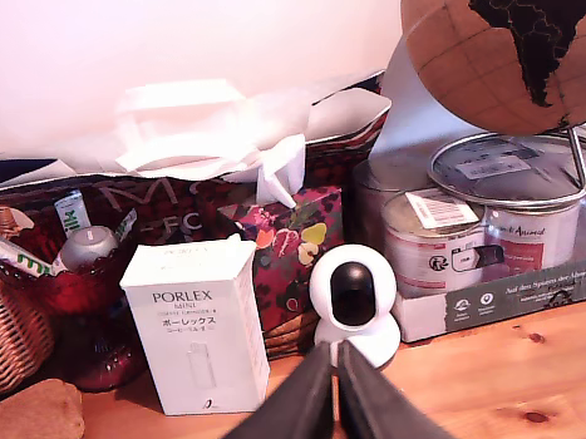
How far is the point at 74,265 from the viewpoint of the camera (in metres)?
0.54

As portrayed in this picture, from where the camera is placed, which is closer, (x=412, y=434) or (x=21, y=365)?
(x=412, y=434)

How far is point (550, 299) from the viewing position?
57.0 cm

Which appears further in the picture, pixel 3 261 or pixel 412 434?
pixel 3 261

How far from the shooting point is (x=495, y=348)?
1.757 feet

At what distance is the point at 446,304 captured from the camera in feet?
1.80

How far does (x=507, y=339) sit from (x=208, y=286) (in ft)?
0.97

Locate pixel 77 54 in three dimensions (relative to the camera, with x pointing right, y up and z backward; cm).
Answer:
(-26.6, 20.4, -71.7)

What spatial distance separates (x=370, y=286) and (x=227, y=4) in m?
0.41

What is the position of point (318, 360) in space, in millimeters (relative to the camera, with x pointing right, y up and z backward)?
(5, -29, -118)

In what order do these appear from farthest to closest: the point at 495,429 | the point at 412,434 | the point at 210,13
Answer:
the point at 210,13
the point at 495,429
the point at 412,434

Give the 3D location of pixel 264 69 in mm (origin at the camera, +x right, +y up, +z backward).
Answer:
(-38, 199, -756)

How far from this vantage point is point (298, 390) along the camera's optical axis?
0.340ft

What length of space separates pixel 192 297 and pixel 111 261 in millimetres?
139

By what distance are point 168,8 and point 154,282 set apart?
0.40 m

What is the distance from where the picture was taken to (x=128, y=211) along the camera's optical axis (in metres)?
0.58

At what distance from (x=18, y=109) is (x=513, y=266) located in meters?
0.62

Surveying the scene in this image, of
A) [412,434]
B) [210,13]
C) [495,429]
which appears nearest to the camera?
[412,434]

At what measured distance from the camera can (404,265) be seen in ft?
1.80

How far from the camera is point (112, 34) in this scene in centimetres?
71.1

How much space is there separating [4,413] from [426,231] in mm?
422

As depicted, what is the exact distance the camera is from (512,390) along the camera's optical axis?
490 millimetres

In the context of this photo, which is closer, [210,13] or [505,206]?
[505,206]
